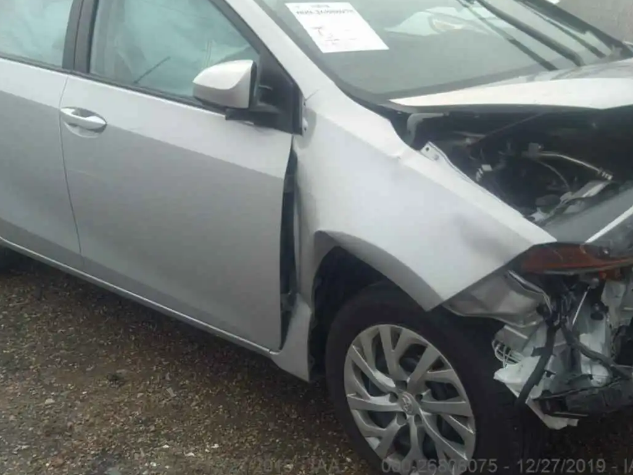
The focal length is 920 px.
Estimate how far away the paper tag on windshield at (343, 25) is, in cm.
328.5
